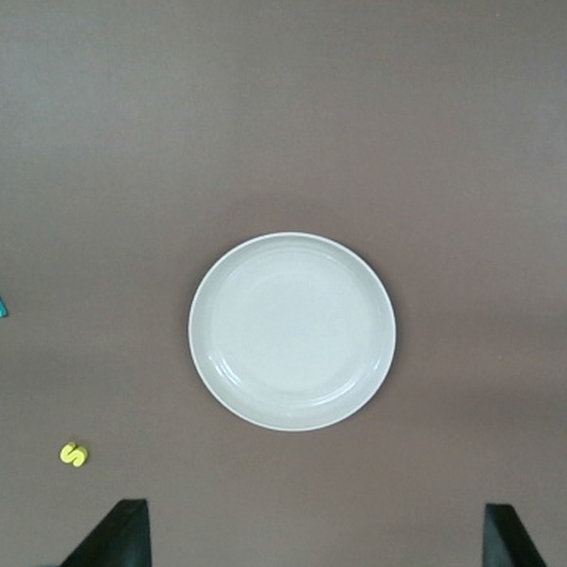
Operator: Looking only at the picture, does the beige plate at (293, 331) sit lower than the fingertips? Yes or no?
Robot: No.
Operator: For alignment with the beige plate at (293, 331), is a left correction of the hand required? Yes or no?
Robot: yes
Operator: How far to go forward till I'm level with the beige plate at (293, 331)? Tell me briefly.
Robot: Something like 40.7 cm.
